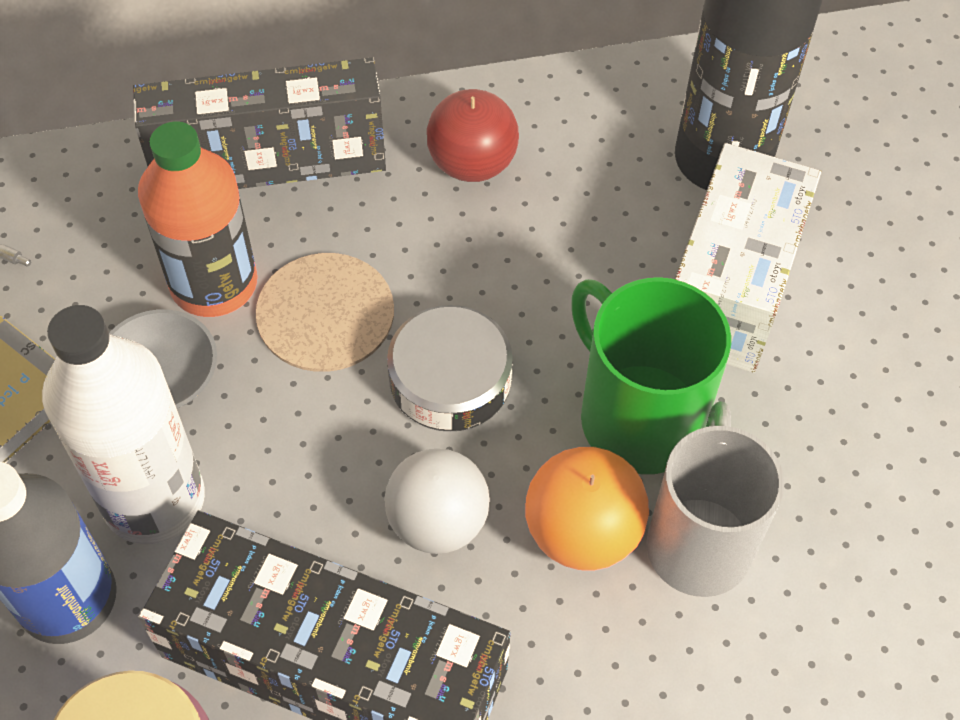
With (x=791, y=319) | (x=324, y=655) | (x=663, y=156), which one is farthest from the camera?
(x=663, y=156)

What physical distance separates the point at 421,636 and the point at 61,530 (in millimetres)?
212

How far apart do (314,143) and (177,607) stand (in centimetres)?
37.5

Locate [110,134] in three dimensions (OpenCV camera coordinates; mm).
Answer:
(-287, -175, 1073)

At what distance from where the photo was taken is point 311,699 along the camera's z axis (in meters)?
0.800

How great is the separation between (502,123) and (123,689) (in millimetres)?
494

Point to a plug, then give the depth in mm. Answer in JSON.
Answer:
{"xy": [13, 255], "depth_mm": 1002}

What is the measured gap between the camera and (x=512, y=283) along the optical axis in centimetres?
100.6

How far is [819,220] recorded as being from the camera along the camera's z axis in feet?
3.403

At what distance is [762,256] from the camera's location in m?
0.924

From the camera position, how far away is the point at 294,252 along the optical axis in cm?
101.8

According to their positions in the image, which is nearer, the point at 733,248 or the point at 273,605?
the point at 273,605

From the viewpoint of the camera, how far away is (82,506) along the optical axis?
0.912 metres

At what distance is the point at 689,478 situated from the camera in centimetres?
88.3

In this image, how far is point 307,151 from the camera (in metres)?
1.022

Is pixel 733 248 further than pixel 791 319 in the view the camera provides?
No

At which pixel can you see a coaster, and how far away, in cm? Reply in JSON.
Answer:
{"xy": [325, 312], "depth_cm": 98.7}

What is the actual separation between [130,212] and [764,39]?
0.477 meters

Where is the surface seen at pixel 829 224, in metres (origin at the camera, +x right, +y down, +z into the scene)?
(0.262, -0.102, 1.035)
